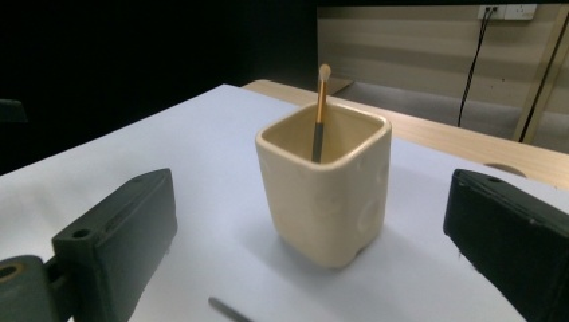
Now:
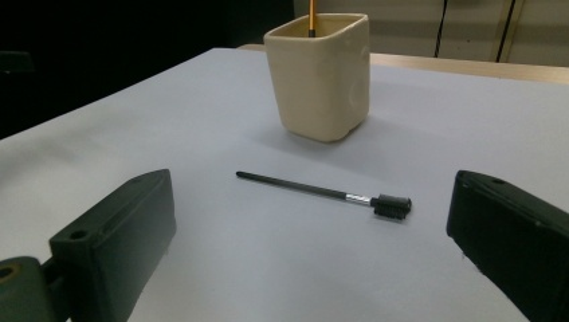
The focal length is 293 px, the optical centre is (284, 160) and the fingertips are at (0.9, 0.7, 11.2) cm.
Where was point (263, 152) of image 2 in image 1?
[248, 266]
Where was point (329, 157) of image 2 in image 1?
[327, 289]
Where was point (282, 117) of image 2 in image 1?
[275, 223]
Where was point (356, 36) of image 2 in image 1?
[371, 159]
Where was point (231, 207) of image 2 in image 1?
out of view
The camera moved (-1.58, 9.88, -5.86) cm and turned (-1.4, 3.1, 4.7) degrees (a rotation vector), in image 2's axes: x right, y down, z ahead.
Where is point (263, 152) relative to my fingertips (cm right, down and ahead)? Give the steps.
In image 1: (248, 266)
Lens distortion: small
Without the rotation = (248, 266) rotated by (1.4, -3.1, -4.7) degrees = (241, 262)
Disparity in y = 262 − 152 = 110 px
Pixels from centre = 262 − 160 = 102 px
Depth = (focal length × move down − pixels from centre × move ahead) ÷ disparity = (293 × 9.88 − 102 × (-5.86)) ÷ 110 = (2894.84 − (-597.72)) ÷ 110 = 3492.56 ÷ 110 = 31.8 cm
Right of the camera = (x − centre x) × depth ÷ focal length = (263 − 284) × 31.8 ÷ 293 = -2.3 cm
Down from the camera = (y − centre y) × depth ÷ focal length = (152 − 160) × 31.8 ÷ 293 = -0.9 cm
From the fingertips = (right, down, depth) − fingertips = (-2.3, -0.9, 31.8) − (0.9, 0.7, 11.2) = (-3.2, -1.6, 20.6) cm
If I closed now, would that point be between the fingertips? no
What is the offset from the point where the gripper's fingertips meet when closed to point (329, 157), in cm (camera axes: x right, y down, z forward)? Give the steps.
In image 1: (327, 289)
Lens distortion: small
Without the rotation = (327, 289) rotated by (1.4, -3.1, -4.7) degrees = (321, 276)
Disparity in y = 276 − 157 = 119 px
Pixels from centre = 276 − 160 = 116 px
Depth = (focal length × move down − pixels from centre × move ahead) ÷ disparity = (293 × 9.88 − 116 × (-5.86)) ÷ 119 = (2894.84 − (-679.76)) ÷ 119 = 3574.6 ÷ 119 = 30.0 cm
Right of the camera = (x − centre x) × depth ÷ focal length = (329 − 284) × 30.0 ÷ 293 = 4.6 cm
Down from the camera = (y − centre y) × depth ÷ focal length = (157 − 160) × 30.0 ÷ 293 = -0.3 cm
From the fingertips = (right, down, depth) − fingertips = (4.6, -0.3, 30.0) − (0.9, 0.7, 11.2) = (3.7, -1.0, 18.8) cm
If I closed now, would that point be between the fingertips? no
